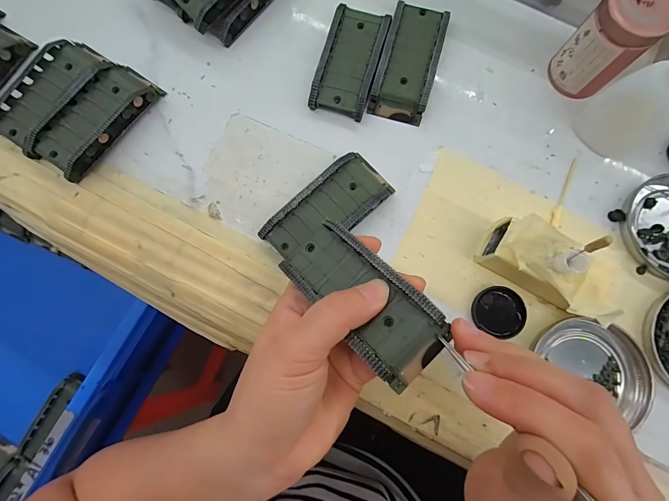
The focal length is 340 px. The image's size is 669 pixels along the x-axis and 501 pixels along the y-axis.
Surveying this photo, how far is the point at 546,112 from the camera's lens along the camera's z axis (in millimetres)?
273

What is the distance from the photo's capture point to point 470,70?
278 millimetres

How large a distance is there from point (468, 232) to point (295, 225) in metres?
0.129

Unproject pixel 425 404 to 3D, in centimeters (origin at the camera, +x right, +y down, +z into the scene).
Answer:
(6.2, 10.7, 23.6)

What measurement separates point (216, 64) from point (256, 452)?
0.939ft

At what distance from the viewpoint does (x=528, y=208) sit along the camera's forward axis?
10.20 inches

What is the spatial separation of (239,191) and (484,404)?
0.697ft

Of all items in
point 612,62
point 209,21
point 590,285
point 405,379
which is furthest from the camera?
point 209,21

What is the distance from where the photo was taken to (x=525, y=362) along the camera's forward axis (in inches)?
5.69

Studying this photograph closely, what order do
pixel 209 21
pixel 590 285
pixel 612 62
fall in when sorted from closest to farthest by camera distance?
pixel 590 285 < pixel 612 62 < pixel 209 21

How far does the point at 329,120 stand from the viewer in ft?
0.890

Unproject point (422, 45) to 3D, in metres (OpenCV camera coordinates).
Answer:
(0.069, -0.163, 0.271)

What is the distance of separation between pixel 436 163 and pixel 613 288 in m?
0.142

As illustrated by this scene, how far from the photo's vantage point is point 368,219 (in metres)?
0.258

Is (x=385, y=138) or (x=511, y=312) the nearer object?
(x=511, y=312)

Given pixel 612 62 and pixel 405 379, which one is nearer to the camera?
pixel 405 379

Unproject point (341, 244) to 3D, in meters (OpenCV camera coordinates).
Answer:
(0.004, -0.003, 0.201)

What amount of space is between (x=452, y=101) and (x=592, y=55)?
0.093 metres

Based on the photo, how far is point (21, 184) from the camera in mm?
263

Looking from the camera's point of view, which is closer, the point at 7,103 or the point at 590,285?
the point at 590,285

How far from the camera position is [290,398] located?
0.516 feet

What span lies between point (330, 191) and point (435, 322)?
0.123 m

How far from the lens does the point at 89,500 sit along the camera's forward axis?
9.11 inches
